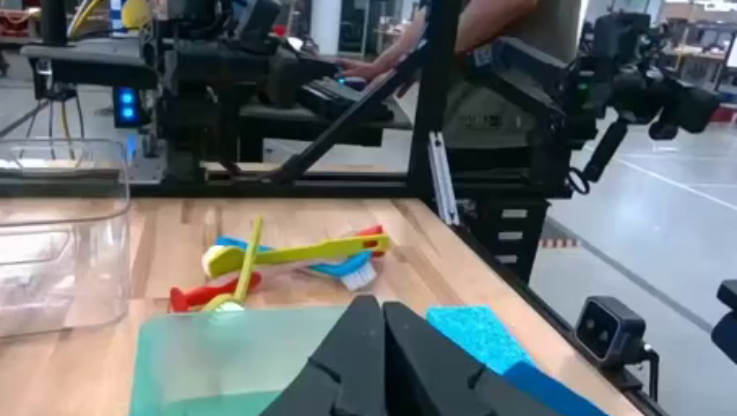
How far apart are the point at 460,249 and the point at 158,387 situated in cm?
39.9

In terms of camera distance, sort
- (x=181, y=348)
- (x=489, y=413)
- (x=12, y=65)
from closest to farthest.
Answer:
1. (x=489, y=413)
2. (x=181, y=348)
3. (x=12, y=65)

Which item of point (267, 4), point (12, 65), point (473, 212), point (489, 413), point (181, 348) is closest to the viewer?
point (489, 413)

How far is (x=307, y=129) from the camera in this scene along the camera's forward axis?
102.8 centimetres

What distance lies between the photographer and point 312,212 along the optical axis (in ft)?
2.333

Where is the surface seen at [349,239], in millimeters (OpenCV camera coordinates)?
(-21, 35, 577)

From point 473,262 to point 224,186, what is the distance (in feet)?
1.190

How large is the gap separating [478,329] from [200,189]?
1.471 ft

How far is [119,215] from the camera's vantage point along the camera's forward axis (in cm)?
41.0

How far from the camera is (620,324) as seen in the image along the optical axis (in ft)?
1.415

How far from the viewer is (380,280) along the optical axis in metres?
0.569

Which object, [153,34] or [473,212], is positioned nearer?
[153,34]

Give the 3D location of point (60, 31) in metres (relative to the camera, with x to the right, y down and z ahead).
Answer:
(-0.679, -0.388, 1.130)

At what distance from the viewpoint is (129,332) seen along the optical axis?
17.04 inches

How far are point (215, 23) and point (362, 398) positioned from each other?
2.032 ft

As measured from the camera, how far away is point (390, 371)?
84mm

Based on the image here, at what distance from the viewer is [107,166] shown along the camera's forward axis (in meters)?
0.685

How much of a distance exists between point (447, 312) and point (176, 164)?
448 mm

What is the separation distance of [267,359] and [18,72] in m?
5.099

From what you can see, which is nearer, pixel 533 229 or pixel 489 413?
pixel 489 413

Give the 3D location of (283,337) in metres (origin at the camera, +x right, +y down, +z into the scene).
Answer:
(-0.067, 0.101, 0.405)

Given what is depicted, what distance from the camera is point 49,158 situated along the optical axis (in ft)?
2.274
